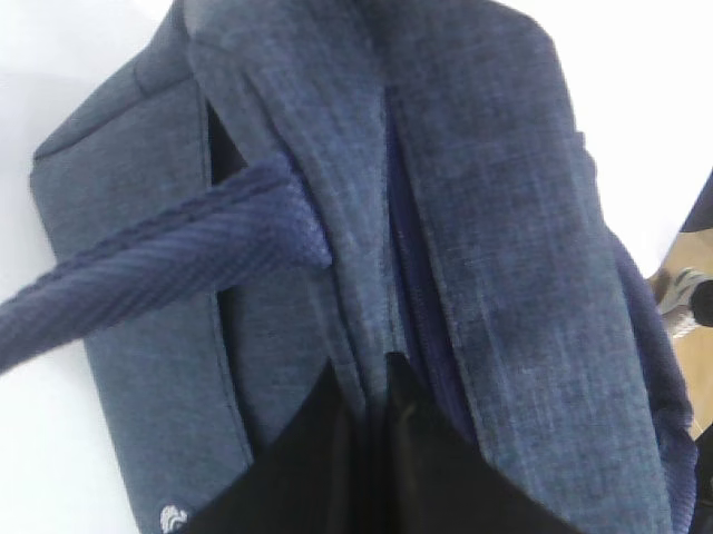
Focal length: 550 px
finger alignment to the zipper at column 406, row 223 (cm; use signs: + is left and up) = (-0.8, 4.0)
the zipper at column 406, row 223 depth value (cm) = 11.5
